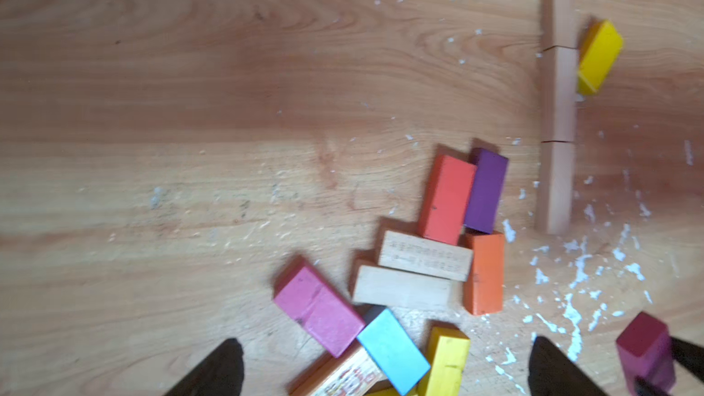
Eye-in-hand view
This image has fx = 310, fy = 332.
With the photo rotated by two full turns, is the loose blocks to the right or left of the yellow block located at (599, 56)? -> left
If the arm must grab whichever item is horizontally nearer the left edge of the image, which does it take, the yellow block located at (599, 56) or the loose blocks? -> the loose blocks
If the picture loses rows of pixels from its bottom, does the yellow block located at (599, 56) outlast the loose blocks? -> yes
